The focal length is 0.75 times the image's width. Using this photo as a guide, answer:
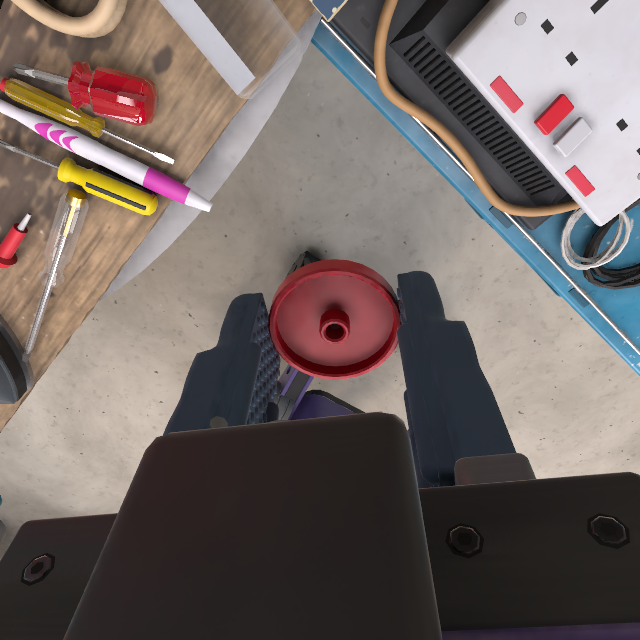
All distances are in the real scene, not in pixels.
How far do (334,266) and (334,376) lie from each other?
0.132 ft

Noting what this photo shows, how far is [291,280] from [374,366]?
41 mm

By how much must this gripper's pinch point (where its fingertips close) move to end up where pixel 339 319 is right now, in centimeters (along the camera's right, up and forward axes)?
(0.1, 0.0, -1.0)

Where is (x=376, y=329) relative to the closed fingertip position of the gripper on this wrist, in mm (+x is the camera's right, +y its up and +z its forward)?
(13, -3, -1)

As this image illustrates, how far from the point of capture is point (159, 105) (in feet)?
0.944

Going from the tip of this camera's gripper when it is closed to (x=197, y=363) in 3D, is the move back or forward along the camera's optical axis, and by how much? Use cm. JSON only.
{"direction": "back", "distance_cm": 3.3}

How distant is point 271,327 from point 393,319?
0.039 m

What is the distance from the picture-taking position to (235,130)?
12.56 inches

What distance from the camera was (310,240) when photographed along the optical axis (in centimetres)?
100.3

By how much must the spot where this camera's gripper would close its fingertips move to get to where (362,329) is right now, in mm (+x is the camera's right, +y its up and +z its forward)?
(9, -3, 0)

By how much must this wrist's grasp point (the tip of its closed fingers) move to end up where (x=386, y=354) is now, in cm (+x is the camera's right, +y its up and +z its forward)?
(1.6, -1.1, -0.1)

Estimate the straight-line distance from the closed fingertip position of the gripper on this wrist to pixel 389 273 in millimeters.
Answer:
896

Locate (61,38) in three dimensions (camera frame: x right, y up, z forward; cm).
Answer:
(-14.4, 15.7, 27.1)

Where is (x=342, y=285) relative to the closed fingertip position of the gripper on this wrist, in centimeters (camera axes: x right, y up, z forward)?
(0.2, 1.0, -0.9)

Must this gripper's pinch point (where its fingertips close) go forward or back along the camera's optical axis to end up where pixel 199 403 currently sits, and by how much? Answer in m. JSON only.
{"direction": "back", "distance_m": 0.047}

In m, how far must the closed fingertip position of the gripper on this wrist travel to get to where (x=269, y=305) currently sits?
0.944

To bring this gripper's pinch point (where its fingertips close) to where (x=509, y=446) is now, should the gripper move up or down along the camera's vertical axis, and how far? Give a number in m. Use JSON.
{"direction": "down", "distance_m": 0.023}

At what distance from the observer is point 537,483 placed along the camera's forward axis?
69 mm

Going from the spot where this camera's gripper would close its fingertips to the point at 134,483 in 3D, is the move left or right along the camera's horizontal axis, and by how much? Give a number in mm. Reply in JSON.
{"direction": "left", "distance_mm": 25}

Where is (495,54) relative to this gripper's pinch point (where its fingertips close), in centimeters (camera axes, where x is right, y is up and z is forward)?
(8.9, 14.2, 10.2)
